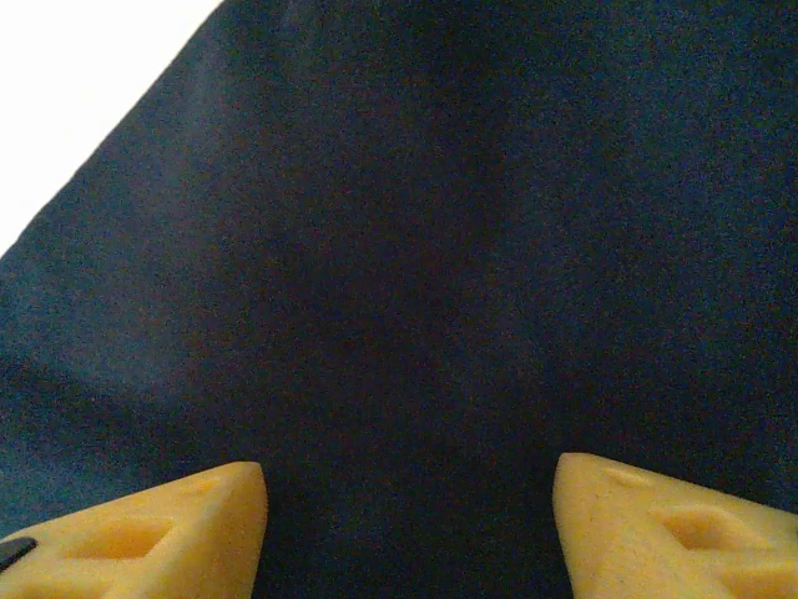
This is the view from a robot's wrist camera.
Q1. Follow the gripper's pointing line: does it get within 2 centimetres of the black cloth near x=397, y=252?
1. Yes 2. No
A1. 2

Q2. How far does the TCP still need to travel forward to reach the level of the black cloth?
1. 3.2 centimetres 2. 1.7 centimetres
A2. 1

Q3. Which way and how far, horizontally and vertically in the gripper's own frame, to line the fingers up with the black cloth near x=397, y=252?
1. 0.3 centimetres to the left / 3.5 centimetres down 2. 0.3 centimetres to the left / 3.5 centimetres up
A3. 2

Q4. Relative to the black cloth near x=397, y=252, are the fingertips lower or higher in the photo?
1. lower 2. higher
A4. 1

